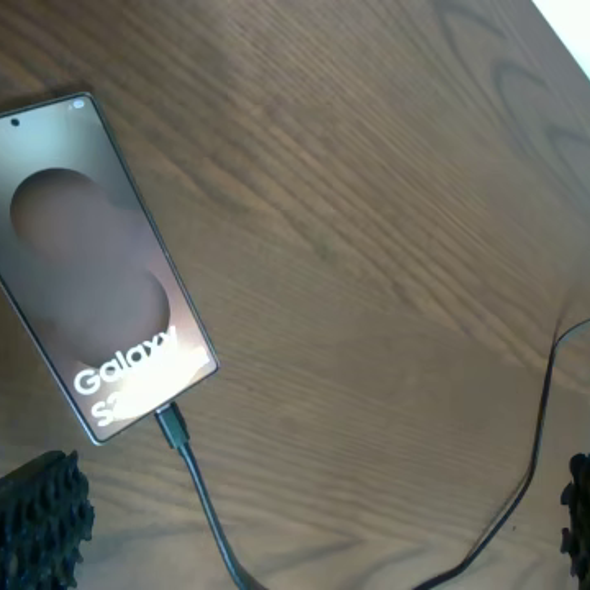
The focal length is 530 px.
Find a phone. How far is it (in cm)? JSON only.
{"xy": [28, 164], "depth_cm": 24.5}
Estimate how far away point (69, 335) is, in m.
0.26
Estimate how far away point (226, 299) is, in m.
0.32
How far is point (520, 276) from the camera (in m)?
0.53
